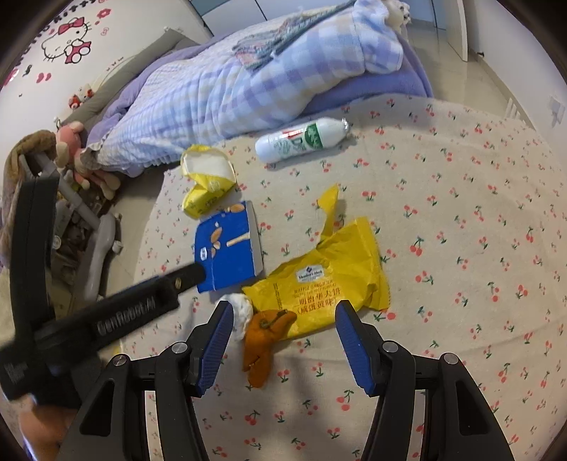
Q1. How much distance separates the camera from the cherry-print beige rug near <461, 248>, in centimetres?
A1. roughly 14.9 centimetres

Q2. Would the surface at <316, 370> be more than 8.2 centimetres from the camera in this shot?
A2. yes

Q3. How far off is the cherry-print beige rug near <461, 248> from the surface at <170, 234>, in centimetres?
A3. roughly 35.8 centimetres

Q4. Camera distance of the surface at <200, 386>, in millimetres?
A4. roughly 59 millimetres

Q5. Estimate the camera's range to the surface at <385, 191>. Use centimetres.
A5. roughly 19.5 centimetres

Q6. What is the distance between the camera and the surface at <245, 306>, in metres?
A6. roughly 0.177 metres

